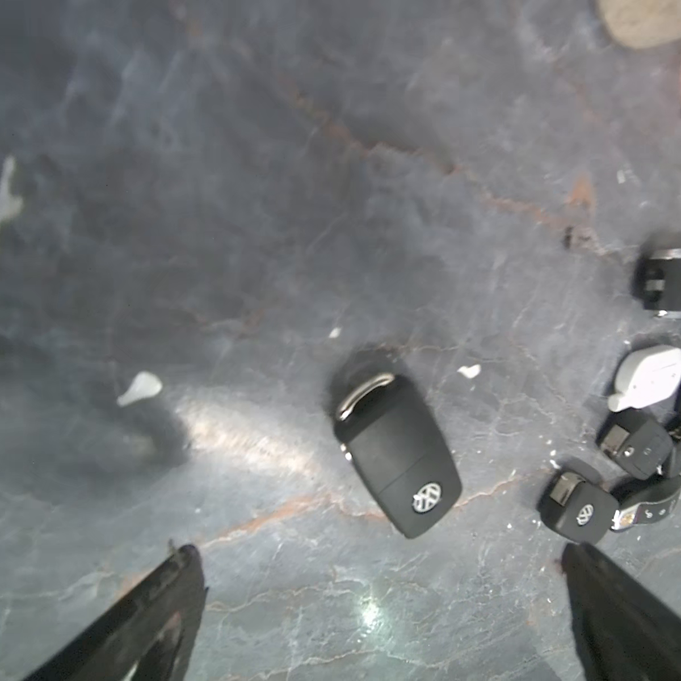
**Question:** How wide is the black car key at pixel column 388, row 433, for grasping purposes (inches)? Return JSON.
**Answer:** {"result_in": 1.2}

